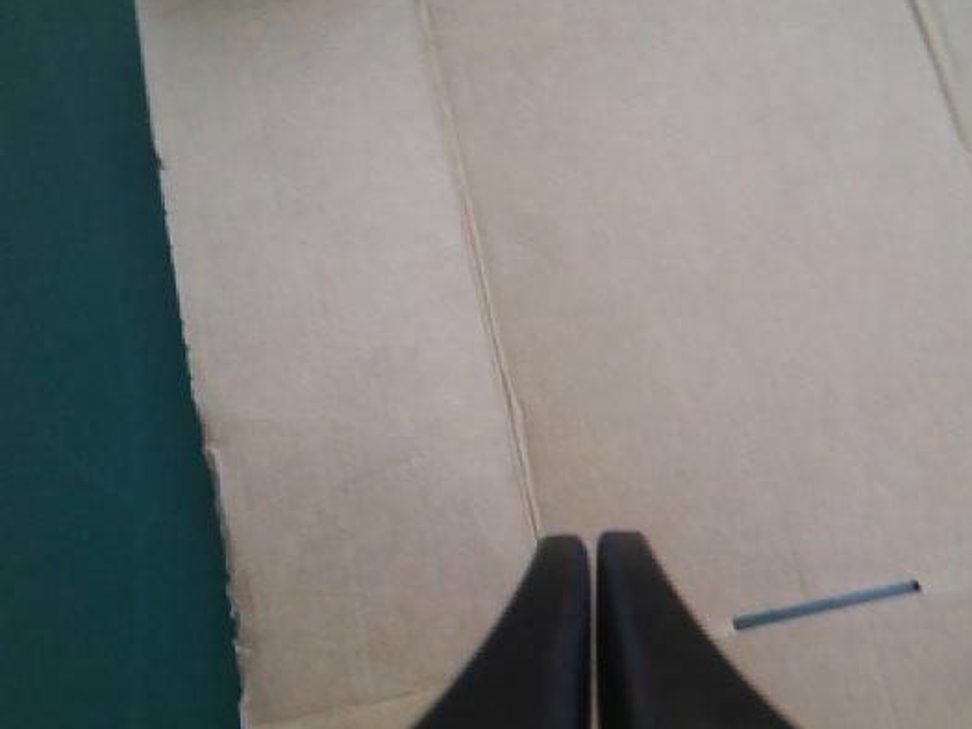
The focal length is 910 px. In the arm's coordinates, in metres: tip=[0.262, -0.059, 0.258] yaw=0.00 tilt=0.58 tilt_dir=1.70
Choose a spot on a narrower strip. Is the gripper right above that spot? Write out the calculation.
Narrower strip: at (861, 596)
Going straight down, the gripper lands at: (642, 576)
Gap right in the image ≈ 0.070 m
Gap up in the image ≈ -0.008 m
Image right, in the arm's axes = (cos(yaw), sin(yaw)) = (cos(0.00), sin(0.00)) = (1.000, 0.000)
Image up, in the arm's axes = (-sin(yaw), cos(yaw)) = (0.000, 1.000)
Move = gap right × image right + gap up × image up = 0.070 × (1.000, 0.000) + (-0.008) × (0.000, 1.000) = (0.070, -0.008) m
Goal = tip + move = (0.262, -0.059) + (0.070, -0.008) = (0.332, -0.067) m
Length of the move = √(0.070² + (-0.008)²) = 0.070 m
Lined up (within 0.02 m)? 0.070 ≥ 0.02, so no
